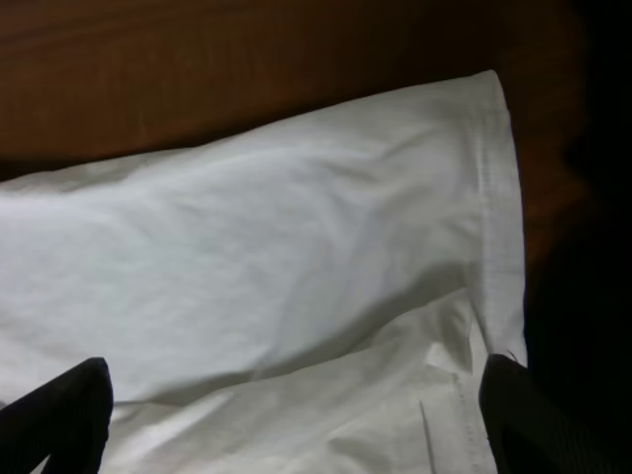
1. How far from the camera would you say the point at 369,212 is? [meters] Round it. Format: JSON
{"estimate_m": 0.24}
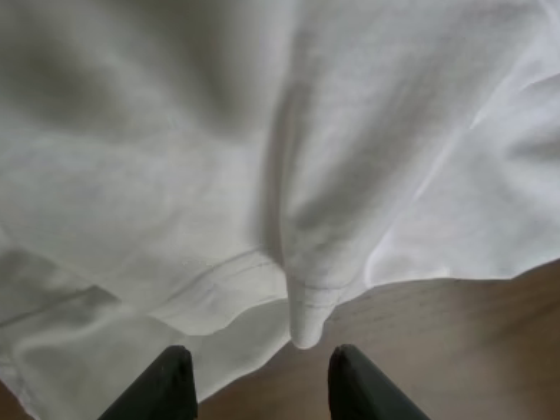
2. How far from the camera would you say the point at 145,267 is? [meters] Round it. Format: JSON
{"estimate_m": 0.17}
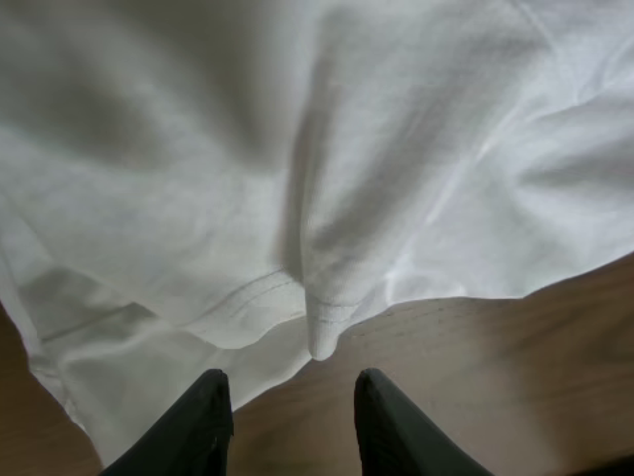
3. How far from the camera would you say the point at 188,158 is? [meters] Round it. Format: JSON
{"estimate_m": 0.14}
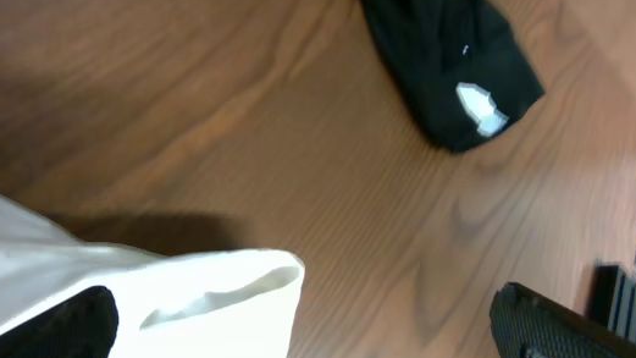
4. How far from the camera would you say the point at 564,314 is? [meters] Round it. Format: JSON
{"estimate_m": 0.08}
